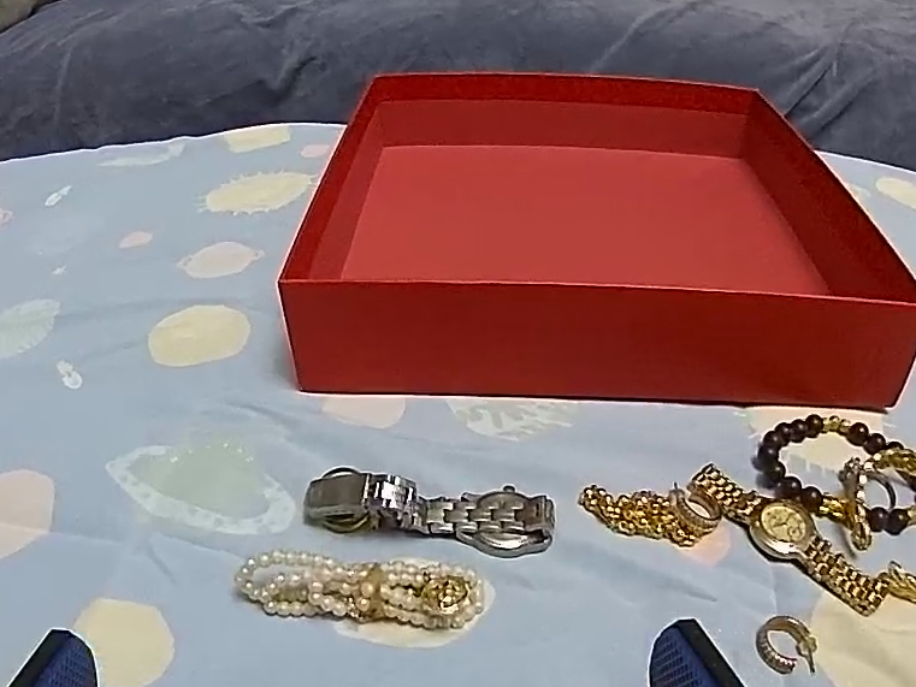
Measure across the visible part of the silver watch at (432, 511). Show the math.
True size ≈ 7.7 cm
Edges: (304, 496), (553, 526)
Size in the image = √((553 − 304)² + (526 − 496)²) = 251 px
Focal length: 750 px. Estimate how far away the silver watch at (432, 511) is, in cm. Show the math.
Distance = focal length × true size ÷ size in the image = 750 × 7.7 ÷ 251 = 23.0 cm
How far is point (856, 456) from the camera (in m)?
0.23
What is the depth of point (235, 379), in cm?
29.0
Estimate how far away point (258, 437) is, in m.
0.26
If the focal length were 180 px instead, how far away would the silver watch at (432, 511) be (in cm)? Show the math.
Distance = focal length × true size ÷ size in the image = 180 × 7.7 ÷ 251 = 5.5 cm
